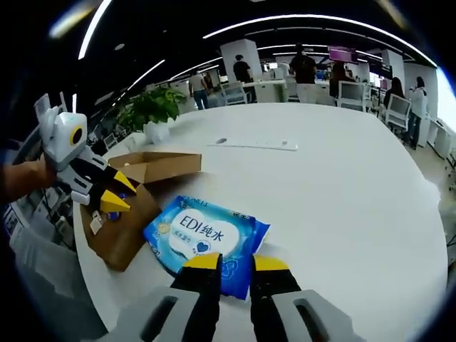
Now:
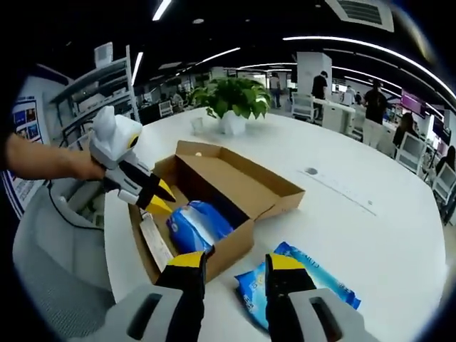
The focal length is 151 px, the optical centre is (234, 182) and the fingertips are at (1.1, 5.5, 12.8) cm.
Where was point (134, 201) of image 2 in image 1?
[86, 202]
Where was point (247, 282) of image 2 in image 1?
[149, 232]
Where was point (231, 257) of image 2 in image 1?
[143, 220]
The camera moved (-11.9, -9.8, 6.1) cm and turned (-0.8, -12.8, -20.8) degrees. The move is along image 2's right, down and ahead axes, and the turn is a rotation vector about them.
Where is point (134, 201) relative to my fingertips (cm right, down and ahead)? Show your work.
In image 1: (86, 202)
Lens distortion: too large to triangulate
Depth ≈ 19.4 cm
Right of the camera ≈ -15.4 cm
Down from the camera ≈ 2.9 cm
Offset = (right, down, depth) - fingertips = (-15.4, 2.9, 19.4) - (1.1, 5.5, 12.8) = (-16.5, -2.6, 6.6) cm
Between the fingers? no
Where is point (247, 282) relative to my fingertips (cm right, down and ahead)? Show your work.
In image 1: (149, 232)
Lens distortion: too large to triangulate
Depth ≈ 16.4 cm
Right of the camera ≈ 1.7 cm
Down from the camera ≈ 12.8 cm
Offset = (right, down, depth) - fingertips = (1.7, 12.8, 16.4) - (1.1, 5.5, 12.8) = (0.6, 7.3, 3.6) cm
Between the fingers? no
